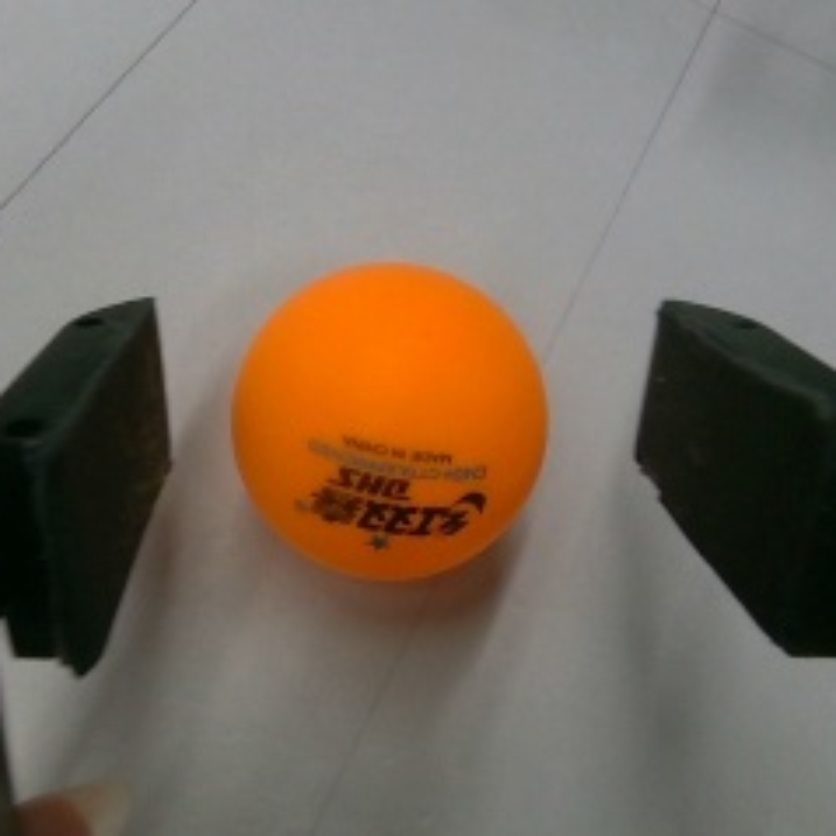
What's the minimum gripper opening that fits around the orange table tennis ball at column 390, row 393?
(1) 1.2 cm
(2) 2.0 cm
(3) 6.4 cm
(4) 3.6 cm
(4)
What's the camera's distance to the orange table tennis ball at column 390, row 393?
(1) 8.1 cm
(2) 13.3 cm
(1)
